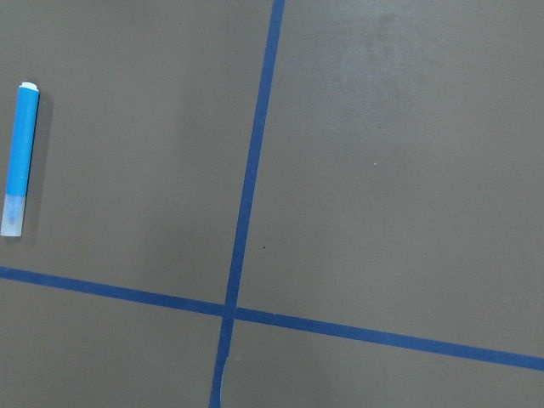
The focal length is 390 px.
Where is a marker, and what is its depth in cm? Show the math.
Pixel: (29, 93)
Opposite edges: (10, 235), (29, 82)
Apparent span = √((29 − 10)² + (235 − 82)²) = 154 px
Physical span ≈ 13.3 cm
Depth = focal length × physical span / apparent span = 390 × 13.3 / 154 = 33.7 cm
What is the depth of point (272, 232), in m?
0.327
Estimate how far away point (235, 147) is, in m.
0.332
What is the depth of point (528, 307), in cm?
31.2
